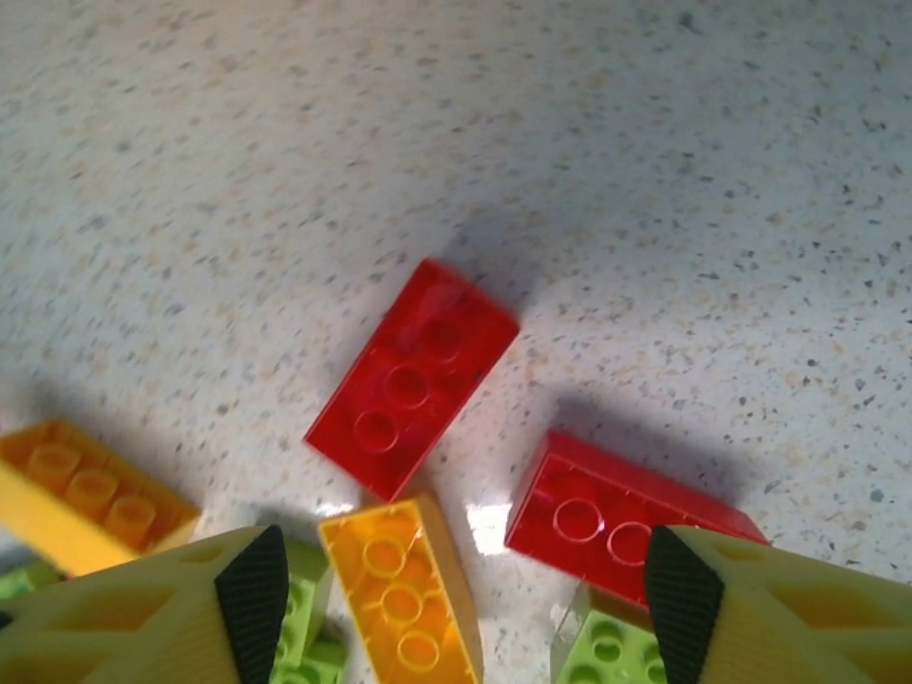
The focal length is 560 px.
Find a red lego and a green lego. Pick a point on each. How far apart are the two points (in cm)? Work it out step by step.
Red lego: at (442, 335), depth: about 15.0 cm
Green lego: at (603, 644), depth: about 16.0 cm
Difference across the image: about 10.1 cm
Depth difference = 16.0 - 15.0 = 1.0 cm
Distance = sqrt(difference across the image^2 + depth difference^2) = sqrt(10.1^2 + 1.0^2) = 10.1 cm
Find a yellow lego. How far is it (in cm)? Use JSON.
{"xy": [74, 502], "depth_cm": 17.0}
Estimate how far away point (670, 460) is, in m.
0.167
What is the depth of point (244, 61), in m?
0.167
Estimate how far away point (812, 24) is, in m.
0.143
